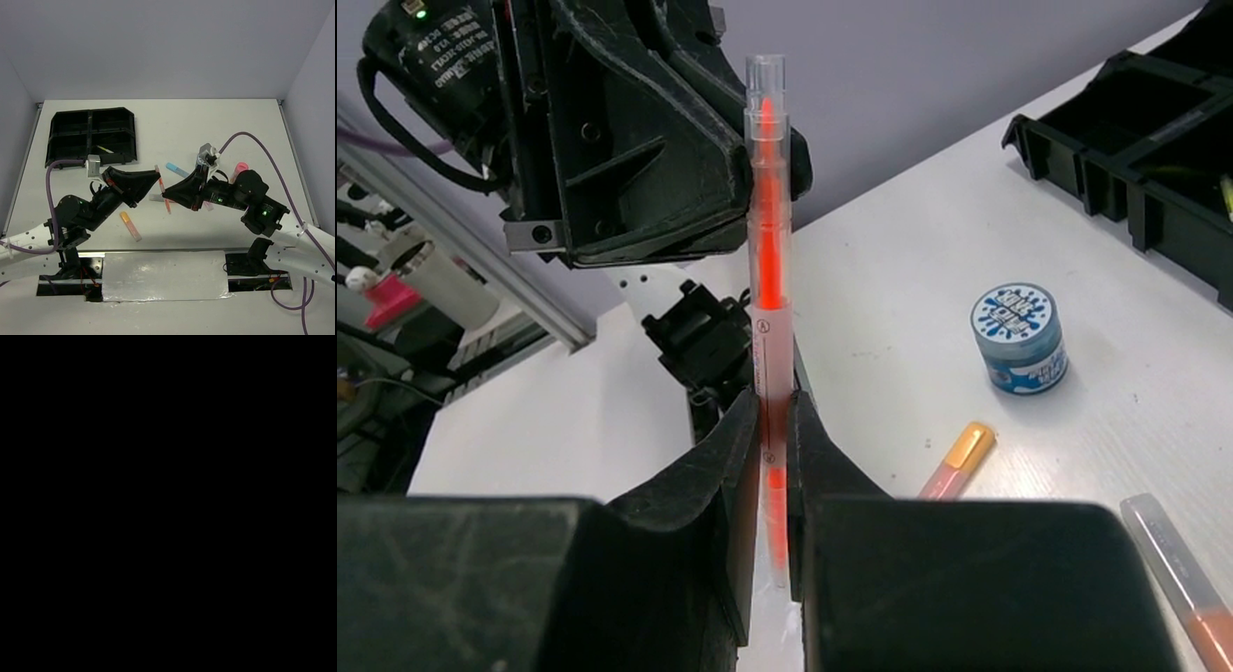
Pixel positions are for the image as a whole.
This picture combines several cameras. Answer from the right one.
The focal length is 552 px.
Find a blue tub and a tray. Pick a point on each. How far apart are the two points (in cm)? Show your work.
Blue tub: pixel (1019, 340), depth ≈ 40.6 cm
Tray: pixel (1163, 155), depth ≈ 46.0 cm
Gap in the image plane ≈ 21.4 cm
Depth gap = 46.0 - 40.6 = 5.4 cm
Distance = √(gap in the image plane² + depth gap²) = √(21.4² + 5.4²) = 22.1 cm
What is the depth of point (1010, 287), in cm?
44.1
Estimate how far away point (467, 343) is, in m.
1.023
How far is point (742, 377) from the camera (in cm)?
52.5
